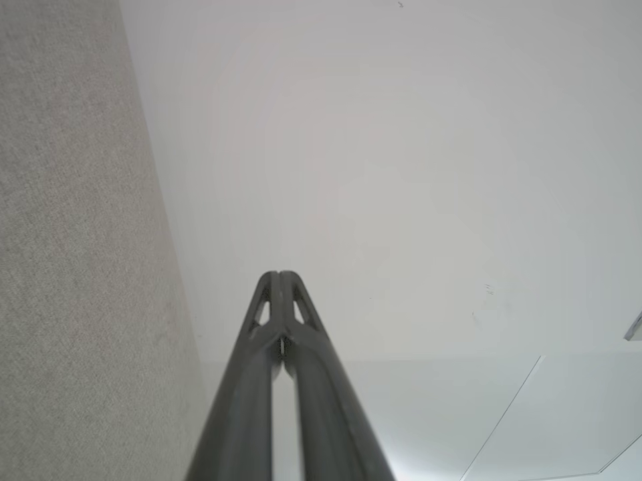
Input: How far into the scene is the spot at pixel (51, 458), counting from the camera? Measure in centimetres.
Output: 17
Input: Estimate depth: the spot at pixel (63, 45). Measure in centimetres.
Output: 19
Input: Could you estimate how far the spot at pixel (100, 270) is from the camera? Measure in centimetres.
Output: 22
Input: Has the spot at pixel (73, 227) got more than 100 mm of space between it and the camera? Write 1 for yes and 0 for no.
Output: 1
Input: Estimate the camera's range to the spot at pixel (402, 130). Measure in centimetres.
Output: 49
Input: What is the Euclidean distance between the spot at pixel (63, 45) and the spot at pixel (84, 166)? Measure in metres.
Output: 0.08
